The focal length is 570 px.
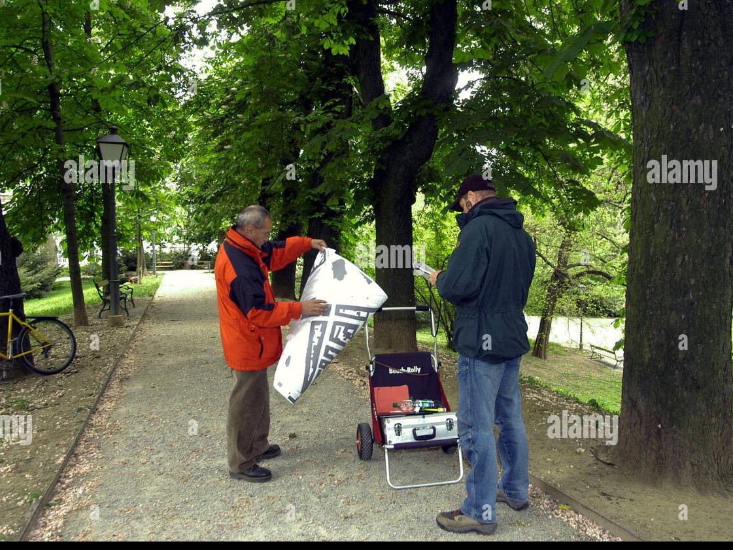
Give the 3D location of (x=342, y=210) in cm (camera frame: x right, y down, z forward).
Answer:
(-38, -106, 942)

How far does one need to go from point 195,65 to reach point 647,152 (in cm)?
1497

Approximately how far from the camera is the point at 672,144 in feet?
13.6

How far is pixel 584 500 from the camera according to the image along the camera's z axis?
4019mm

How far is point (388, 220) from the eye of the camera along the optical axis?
8.18 metres

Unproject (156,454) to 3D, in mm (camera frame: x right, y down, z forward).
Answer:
(-1971, 1693, 5437)

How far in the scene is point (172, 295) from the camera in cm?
2307

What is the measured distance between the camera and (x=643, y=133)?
171 inches

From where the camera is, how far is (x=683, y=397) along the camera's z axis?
4.05 m

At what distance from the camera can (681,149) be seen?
13.5ft

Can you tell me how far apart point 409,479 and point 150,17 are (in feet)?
36.8

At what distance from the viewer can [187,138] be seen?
18.0 m

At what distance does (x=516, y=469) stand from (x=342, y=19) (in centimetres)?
742

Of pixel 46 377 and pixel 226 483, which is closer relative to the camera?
pixel 226 483

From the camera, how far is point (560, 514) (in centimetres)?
396

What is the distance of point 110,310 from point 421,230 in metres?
9.61

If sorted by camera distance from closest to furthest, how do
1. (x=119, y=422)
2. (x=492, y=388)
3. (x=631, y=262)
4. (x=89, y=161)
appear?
1. (x=492, y=388)
2. (x=631, y=262)
3. (x=119, y=422)
4. (x=89, y=161)

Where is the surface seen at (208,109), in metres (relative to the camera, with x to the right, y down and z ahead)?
(-4.16, -4.37, 15.45)

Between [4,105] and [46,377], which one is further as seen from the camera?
[4,105]

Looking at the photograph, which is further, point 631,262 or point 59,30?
point 59,30

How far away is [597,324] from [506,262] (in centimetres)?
2376

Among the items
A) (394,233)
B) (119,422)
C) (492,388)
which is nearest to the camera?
(492,388)

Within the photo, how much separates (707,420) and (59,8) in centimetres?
1206
